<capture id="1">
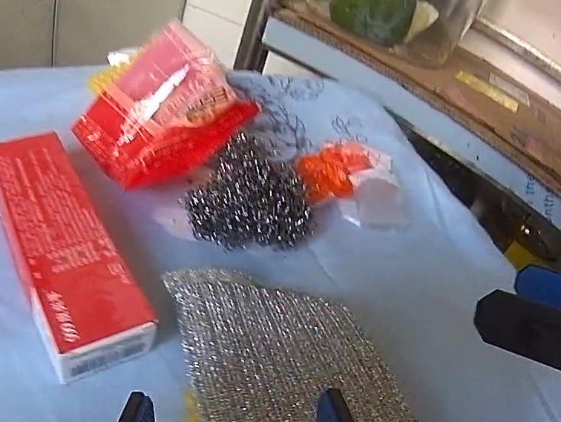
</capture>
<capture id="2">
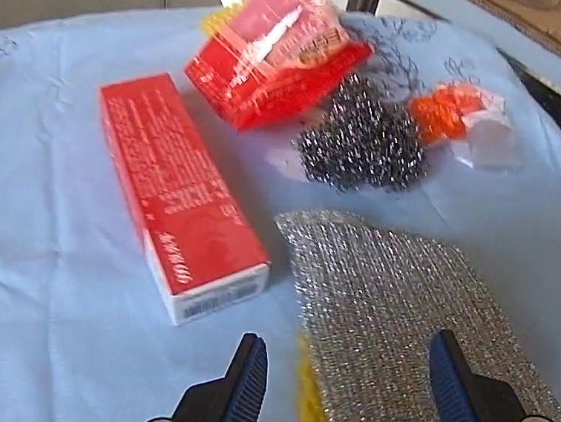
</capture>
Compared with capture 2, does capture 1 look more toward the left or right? right
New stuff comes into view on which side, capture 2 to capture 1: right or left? right
